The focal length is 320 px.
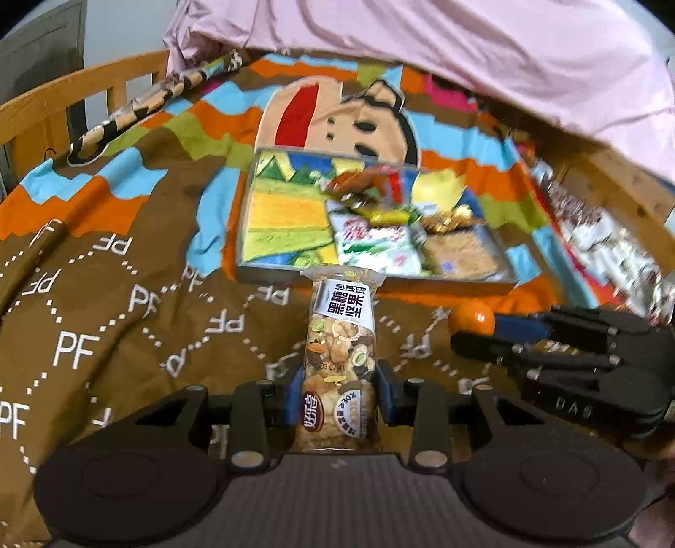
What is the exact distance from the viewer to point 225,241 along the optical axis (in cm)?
32.0

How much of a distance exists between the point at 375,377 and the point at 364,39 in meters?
0.767

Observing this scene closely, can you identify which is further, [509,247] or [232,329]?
[509,247]

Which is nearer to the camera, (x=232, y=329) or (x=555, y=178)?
(x=232, y=329)

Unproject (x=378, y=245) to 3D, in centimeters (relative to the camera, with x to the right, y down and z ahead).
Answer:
(4.8, -5.7, 37.3)

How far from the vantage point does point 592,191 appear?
22.46 inches

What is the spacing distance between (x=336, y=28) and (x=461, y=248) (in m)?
0.637

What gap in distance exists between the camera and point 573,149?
0.617 m

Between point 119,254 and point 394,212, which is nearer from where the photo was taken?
point 119,254

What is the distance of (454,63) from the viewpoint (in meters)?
0.554

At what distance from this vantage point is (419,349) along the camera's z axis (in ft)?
0.959

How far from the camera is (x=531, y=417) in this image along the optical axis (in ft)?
0.234

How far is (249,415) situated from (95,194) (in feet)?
0.956

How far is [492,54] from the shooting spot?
20.20 inches

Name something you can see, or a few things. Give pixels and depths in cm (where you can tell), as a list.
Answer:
- tray (247, 236)
- pink quilt (464, 51): 53.5 cm
- colourful cartoon blanket (106, 337): 17.1 cm
- clear-wrapped nut bar (340, 350)

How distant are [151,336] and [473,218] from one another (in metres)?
0.450

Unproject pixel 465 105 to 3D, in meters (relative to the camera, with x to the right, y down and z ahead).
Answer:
(0.294, -0.434, 0.587)

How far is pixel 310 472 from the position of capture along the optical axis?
0.185 feet
